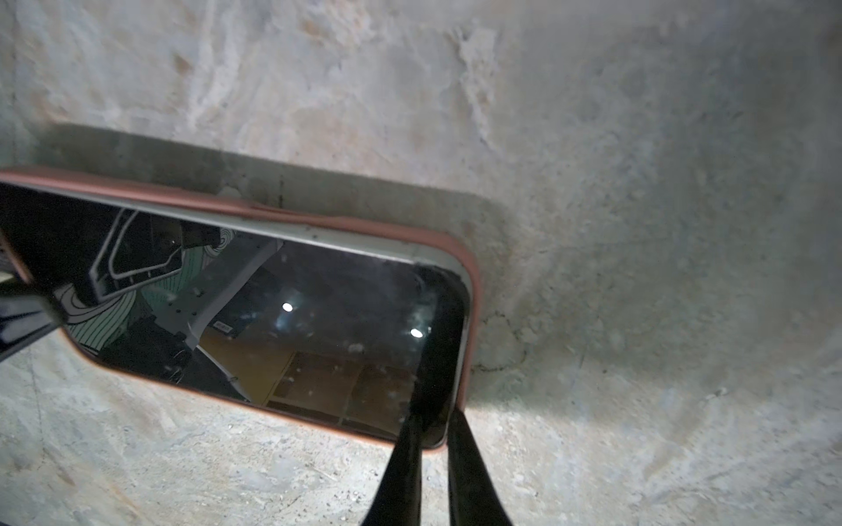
the pink soft-looking phone case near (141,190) camera depth ... 3.2in
side shift to align with the pink soft-looking phone case ... Left: 3.1in
